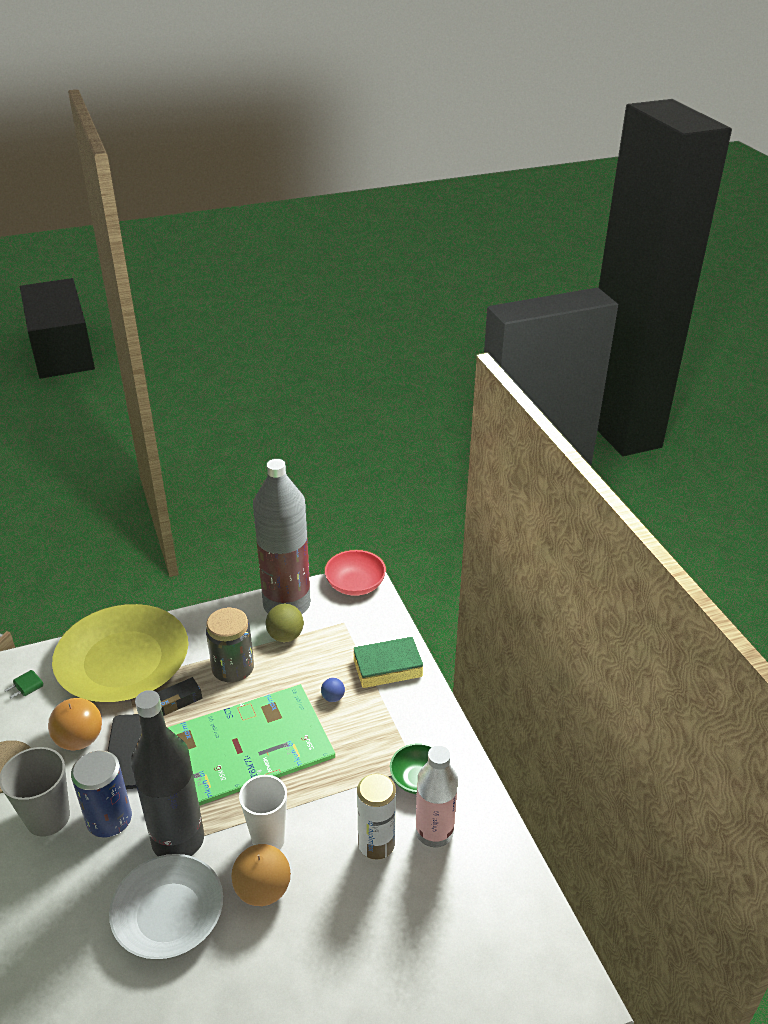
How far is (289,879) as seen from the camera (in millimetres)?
1328

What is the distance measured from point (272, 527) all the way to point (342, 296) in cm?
340.8

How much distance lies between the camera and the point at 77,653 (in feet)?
5.540

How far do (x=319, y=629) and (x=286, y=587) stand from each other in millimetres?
98

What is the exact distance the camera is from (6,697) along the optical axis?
1625 mm

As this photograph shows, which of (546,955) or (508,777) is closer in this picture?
(546,955)

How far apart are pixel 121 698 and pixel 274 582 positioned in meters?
0.320

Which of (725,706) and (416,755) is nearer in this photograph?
(725,706)

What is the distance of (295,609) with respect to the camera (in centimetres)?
170.3

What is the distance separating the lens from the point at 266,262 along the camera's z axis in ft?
16.975

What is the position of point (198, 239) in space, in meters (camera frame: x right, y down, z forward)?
(-1.020, -1.498, 5.404)

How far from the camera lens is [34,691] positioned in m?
1.635

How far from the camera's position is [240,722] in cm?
157.1

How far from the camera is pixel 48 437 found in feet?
12.760

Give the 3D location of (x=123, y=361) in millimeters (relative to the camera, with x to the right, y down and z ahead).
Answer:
(-818, -473, 3088)

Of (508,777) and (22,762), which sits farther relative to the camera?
(508,777)

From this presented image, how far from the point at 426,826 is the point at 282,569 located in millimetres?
520

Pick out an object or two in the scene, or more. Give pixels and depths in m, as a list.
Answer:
- bottle (165,783): 1.280 m
- can (376,816): 1.325 m
